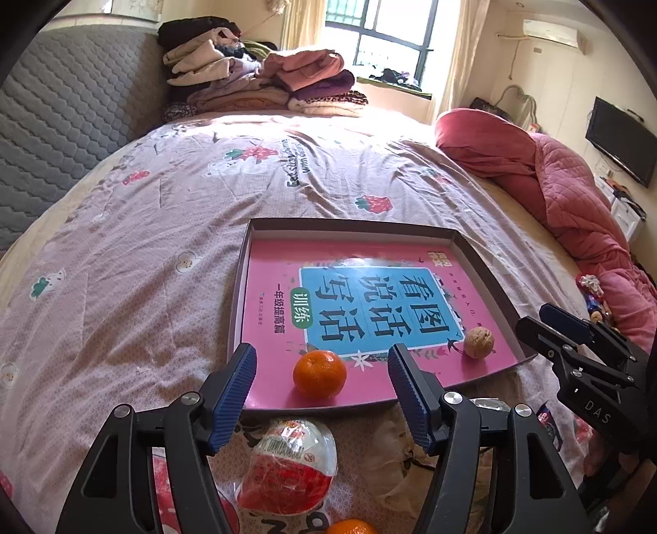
[INFO] viewer distance to pixel 169,244 (inches): 11.0
[INFO] camera-nearest of pixel 277,198 and pixel 251,259: pixel 251,259
[INFO] pixel 304,294 depth (from camera) (inches): 10.3
[INFO] pixel 402,308 range from camera (inches): 10.3
[INFO] distance from camera to pixel 473,334 (inches): 8.5
[INFO] pixel 304,294 → pixel 349,312 length (inches): 1.9
[INFO] pixel 349,312 z-depth (inches): 9.8
[INFO] d(pixel 473,334, pixel 277,198) (inches): 13.2
